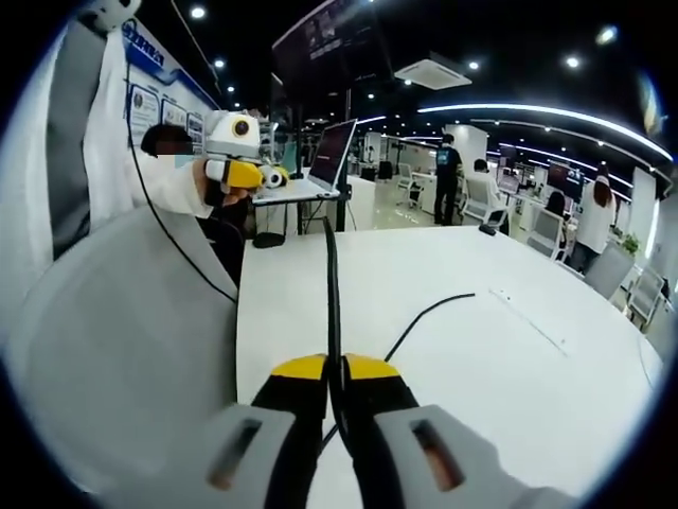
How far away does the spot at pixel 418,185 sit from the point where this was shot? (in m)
Somewhere near 4.153 meters.
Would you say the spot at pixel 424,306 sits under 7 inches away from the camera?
no
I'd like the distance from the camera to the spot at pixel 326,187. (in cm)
About 69.8 centimeters from the camera.
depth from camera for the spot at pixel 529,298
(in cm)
That's 42.4 centimeters.
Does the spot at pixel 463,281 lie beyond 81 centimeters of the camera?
no
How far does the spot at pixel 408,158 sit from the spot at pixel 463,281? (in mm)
The distance is about 5293 millimeters.
